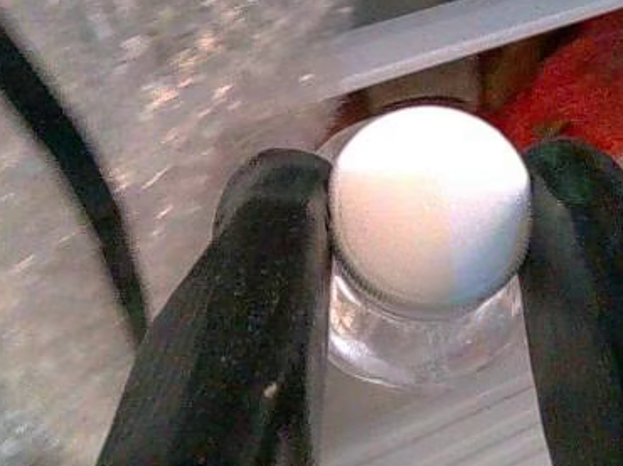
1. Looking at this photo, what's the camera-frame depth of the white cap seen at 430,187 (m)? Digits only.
0.092
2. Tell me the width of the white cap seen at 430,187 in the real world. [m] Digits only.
0.027
